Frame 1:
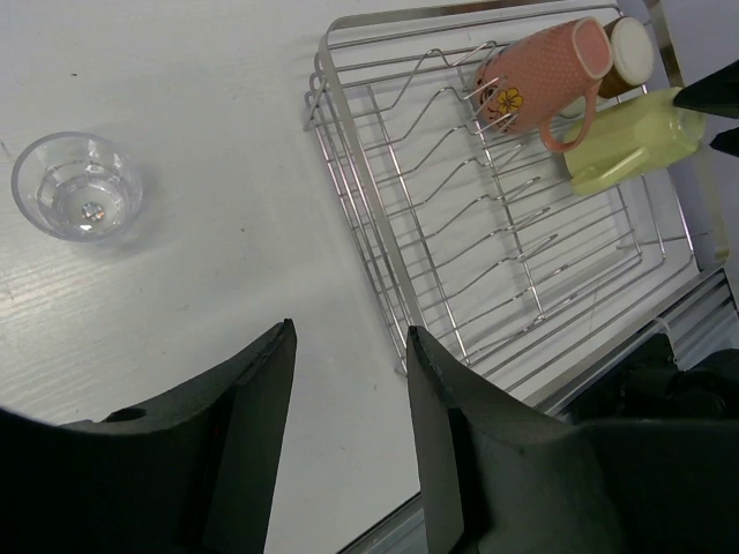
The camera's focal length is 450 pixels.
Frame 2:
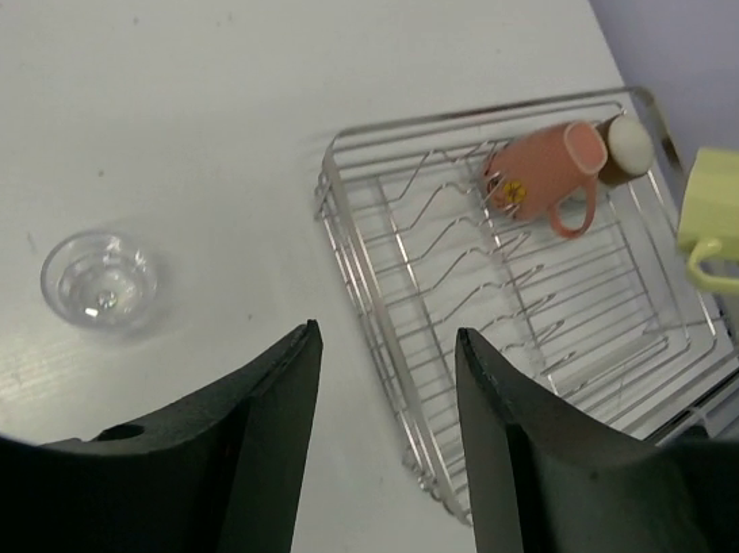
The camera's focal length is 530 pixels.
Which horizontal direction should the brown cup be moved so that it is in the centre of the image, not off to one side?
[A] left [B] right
A
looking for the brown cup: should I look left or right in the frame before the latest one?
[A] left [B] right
B
